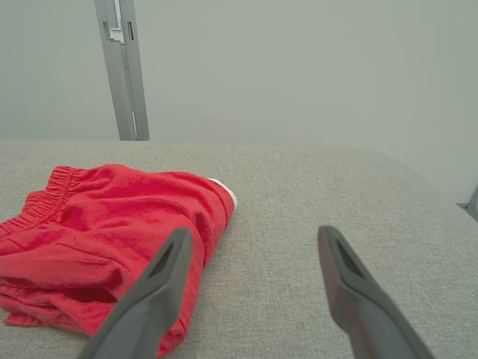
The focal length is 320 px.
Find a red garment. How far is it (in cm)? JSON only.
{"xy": [67, 254], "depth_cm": 19.0}
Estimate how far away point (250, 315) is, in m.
0.23
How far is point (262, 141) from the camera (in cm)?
78.2
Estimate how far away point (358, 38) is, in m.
0.68
